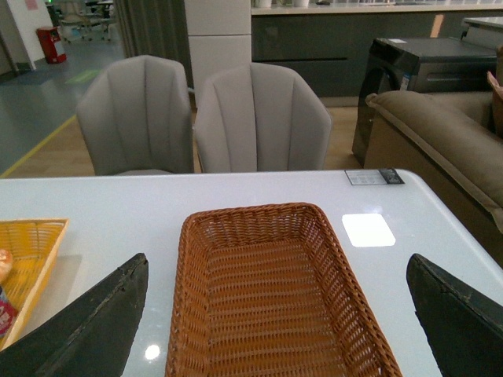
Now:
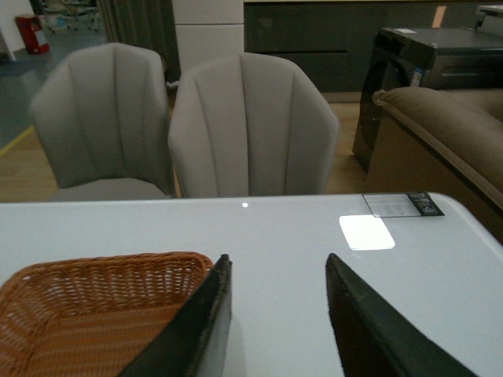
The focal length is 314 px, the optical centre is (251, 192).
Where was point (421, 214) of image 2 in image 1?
[387, 183]
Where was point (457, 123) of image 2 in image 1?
[433, 120]
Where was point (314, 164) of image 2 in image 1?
[311, 154]
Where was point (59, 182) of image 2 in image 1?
[97, 173]
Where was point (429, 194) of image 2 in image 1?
[396, 170]
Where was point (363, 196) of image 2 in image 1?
[345, 171]
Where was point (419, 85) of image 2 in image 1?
[406, 89]
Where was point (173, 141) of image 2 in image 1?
[197, 135]
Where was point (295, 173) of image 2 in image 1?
[296, 162]
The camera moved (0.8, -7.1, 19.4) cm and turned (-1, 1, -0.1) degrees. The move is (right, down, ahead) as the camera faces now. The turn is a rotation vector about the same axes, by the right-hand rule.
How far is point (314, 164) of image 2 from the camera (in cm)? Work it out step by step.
In image 1: (311, 154)
Lens distortion: small
Without the rotation = (311, 154) rotated by (1, -1, 0.1) degrees = (306, 149)
Parallax in y = 149 - 164 = -15 px
Pixels from centre = 149 - 192 = -43 px
Depth = (focal length * move down - pixels from centre * move ahead) / parallax = (314 * (-7.1) - (-43) * 19.4) / (-15) = (-2229.4 - (-834.2)) / (-15) = -1395.2 / (-15) = 93.0 cm
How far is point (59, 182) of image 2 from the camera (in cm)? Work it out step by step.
In image 1: (97, 173)
Lens distortion: small
Without the rotation = (97, 173) rotated by (1, -1, 0.1) degrees = (90, 167)
Parallax in x = 90 - 59 = 31 px
Pixels from centre = 90 - 251 = -161 px
Depth = (focal length * move right - pixels from centre * move ahead) / parallax = (314 * 0.8 - (-161) * 19.4) / 31 = (251.2 - (-3123.4)) / 31 = 3374.6 / 31 = 108.9 cm
